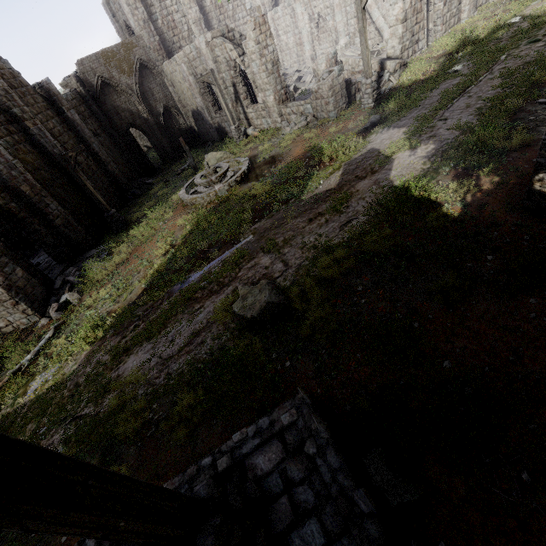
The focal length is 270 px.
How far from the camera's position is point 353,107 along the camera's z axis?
49.8 ft

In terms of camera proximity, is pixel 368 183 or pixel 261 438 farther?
pixel 368 183

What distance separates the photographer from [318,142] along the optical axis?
13.5 meters

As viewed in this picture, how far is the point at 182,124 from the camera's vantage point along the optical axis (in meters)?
29.0

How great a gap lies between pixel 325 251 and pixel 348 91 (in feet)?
42.5

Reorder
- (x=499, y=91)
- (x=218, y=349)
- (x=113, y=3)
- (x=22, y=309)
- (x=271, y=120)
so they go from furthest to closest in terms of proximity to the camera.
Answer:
(x=113, y=3) → (x=271, y=120) → (x=22, y=309) → (x=499, y=91) → (x=218, y=349)

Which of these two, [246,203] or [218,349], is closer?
[218,349]

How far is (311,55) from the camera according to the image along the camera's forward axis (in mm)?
29312

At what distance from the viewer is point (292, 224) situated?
9281 mm

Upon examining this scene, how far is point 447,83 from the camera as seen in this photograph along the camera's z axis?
41.3 feet

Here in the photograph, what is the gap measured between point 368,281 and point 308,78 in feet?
85.8

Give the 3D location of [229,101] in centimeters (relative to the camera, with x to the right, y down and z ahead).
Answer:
(-343, -1334, 2130)

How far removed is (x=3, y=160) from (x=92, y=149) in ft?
28.9

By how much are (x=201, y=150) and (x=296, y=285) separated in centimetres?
2248

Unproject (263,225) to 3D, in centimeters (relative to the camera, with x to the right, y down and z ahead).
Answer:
(-36, -173, 997)

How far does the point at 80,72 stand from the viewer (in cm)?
2230

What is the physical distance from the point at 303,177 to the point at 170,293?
719 centimetres

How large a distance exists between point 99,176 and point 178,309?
59.4ft

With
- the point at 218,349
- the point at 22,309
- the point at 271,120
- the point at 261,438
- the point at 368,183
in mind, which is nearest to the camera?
the point at 261,438

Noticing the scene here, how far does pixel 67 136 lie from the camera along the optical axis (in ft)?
61.8

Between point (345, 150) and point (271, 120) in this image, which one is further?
point (271, 120)

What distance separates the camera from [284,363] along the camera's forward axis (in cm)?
580

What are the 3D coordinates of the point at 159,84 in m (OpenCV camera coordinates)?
(-10.99, -18.29, 26.55)
